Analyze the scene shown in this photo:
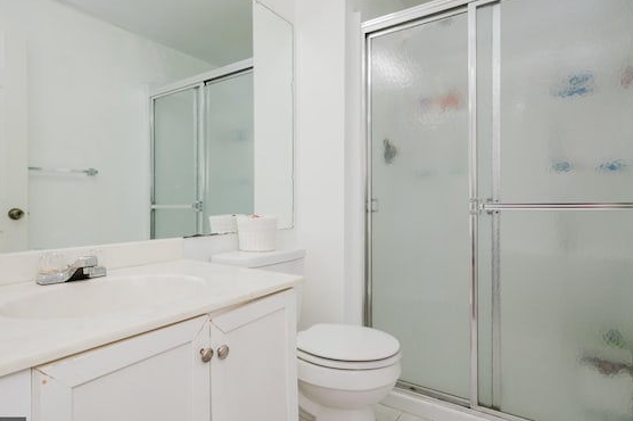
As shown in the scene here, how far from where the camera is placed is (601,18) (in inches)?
52.9

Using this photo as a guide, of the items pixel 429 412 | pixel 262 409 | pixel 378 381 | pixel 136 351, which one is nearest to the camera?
pixel 136 351

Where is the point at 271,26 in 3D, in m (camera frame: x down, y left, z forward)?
(-0.96, 0.24, 1.84)

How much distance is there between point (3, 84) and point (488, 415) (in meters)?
2.12

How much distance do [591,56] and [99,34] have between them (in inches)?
69.6

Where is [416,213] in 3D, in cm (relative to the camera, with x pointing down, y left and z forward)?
(1, -49, 179)

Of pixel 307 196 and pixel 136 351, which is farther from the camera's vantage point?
pixel 307 196

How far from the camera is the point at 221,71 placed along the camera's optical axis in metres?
1.59

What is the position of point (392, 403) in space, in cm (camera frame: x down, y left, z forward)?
(95, -37, 180)

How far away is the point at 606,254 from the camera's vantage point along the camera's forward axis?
1.37m

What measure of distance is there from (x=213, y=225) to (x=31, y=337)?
3.21 ft

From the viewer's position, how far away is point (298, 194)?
6.55ft

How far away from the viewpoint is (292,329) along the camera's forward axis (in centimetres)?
104

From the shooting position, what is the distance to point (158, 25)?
133 cm

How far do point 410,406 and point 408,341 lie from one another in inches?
11.4

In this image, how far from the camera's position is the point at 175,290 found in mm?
1083

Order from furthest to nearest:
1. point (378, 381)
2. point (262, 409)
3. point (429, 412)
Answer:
1. point (429, 412)
2. point (378, 381)
3. point (262, 409)

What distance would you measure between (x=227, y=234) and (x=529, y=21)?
159 cm

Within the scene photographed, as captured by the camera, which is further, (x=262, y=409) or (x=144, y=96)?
(x=144, y=96)

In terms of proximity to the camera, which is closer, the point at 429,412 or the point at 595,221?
the point at 595,221

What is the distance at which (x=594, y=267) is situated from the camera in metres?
1.39

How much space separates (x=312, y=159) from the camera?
76.8 inches

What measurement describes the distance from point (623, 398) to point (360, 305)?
1.08 meters
